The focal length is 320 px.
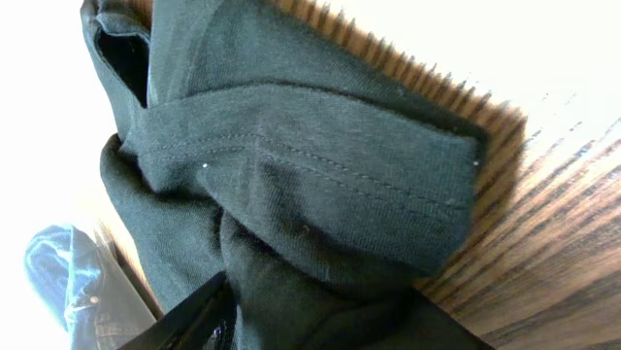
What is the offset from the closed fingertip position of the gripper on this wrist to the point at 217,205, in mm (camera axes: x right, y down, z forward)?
(-30, -24, 12)

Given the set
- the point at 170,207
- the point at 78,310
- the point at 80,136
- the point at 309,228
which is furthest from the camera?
the point at 78,310

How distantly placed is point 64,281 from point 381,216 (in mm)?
416

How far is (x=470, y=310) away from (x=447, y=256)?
0.022 metres

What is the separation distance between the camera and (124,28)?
12.0 cm

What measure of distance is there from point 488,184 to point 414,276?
0.027 meters

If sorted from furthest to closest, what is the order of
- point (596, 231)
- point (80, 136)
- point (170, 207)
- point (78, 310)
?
point (78, 310), point (80, 136), point (170, 207), point (596, 231)

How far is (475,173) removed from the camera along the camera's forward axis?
66 mm

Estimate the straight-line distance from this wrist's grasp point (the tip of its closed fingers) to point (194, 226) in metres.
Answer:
0.046

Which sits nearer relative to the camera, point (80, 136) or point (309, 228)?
point (309, 228)

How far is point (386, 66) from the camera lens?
0.072m

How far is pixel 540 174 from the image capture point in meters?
0.060

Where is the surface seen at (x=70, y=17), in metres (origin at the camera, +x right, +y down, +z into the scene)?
(-0.145, -0.095, 0.190)

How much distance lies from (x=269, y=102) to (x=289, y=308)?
5.0 cm

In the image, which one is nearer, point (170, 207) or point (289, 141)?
point (289, 141)

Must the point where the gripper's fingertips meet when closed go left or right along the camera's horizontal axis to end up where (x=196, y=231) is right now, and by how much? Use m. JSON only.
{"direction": "left", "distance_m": 0.039}

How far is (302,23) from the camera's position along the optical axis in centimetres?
7.8

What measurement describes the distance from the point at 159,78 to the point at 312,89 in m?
0.060

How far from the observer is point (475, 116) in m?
0.064

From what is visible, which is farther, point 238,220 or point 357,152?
point 238,220

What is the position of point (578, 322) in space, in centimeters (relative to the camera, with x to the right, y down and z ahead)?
(5.6, 3.1, 6.5)

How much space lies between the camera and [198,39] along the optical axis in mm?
86

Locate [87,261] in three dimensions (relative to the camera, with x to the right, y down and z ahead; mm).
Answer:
(-258, 102, 366)

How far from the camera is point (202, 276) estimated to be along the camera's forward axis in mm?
118

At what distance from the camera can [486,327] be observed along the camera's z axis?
8.0 centimetres

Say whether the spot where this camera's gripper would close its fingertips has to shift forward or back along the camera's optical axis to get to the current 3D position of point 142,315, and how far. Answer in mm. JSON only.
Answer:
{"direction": "forward", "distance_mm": 248}

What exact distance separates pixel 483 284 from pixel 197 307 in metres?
0.067
